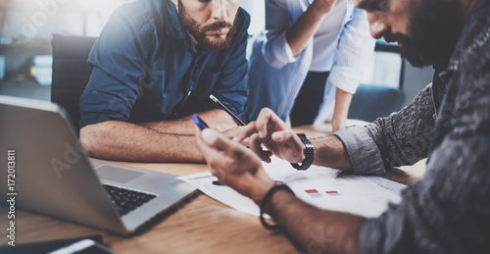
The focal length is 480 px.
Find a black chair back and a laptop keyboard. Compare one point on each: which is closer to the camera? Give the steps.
Black chair back: at (70, 72), depth ≈ 156.3 cm
Laptop keyboard: at (126, 198), depth ≈ 83.9 cm
Compare the depths: 83.9 < 156.3
Closer: laptop keyboard
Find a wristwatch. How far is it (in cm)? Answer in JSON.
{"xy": [307, 154], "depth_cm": 105.0}
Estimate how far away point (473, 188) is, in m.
0.617
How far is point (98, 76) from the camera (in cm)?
131.9
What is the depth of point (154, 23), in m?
1.414
